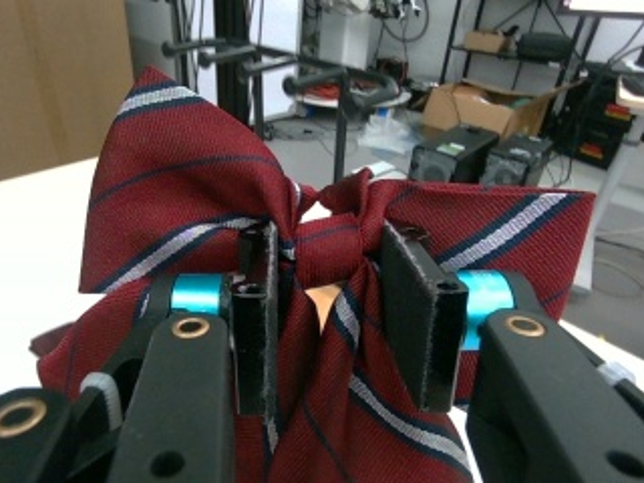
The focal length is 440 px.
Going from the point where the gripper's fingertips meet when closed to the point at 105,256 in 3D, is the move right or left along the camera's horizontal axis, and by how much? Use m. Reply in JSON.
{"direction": "left", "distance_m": 0.047}

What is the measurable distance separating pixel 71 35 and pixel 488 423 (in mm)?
2025

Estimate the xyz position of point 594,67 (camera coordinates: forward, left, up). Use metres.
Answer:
(2.378, -1.404, 0.901)

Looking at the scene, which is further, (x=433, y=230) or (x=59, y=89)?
(x=59, y=89)

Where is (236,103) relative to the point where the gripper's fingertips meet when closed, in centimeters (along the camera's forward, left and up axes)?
(131.1, 28.2, 46.2)

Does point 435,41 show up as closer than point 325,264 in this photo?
No

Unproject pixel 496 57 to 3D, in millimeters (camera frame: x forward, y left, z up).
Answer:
(2933, -1123, 1197)

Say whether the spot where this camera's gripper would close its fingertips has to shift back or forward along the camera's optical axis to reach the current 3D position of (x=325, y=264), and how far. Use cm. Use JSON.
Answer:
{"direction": "back", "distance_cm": 2.0}

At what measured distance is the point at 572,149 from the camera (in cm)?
258.3

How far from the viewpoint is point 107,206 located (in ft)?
0.302

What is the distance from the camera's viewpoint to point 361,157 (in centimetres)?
242.5

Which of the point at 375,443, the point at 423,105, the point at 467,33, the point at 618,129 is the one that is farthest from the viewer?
the point at 423,105

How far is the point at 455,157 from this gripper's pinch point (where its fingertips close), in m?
1.498

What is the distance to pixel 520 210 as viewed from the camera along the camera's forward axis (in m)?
0.091

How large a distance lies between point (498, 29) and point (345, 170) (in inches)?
62.62

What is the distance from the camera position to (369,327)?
91mm

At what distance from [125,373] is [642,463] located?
0.206 feet

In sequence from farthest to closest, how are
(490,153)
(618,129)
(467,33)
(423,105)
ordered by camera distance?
(423,105) → (467,33) → (618,129) → (490,153)

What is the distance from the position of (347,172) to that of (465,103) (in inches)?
30.74

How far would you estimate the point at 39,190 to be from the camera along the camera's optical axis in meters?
0.510

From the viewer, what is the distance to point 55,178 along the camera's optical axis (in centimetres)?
53.9

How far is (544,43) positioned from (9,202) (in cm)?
284.9

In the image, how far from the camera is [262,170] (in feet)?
0.309

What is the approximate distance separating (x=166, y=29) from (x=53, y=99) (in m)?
0.647

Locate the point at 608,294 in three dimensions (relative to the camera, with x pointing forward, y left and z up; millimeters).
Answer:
(1552, -960, -180)

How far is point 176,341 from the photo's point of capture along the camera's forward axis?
0.062 metres

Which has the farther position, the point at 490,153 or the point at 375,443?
the point at 490,153
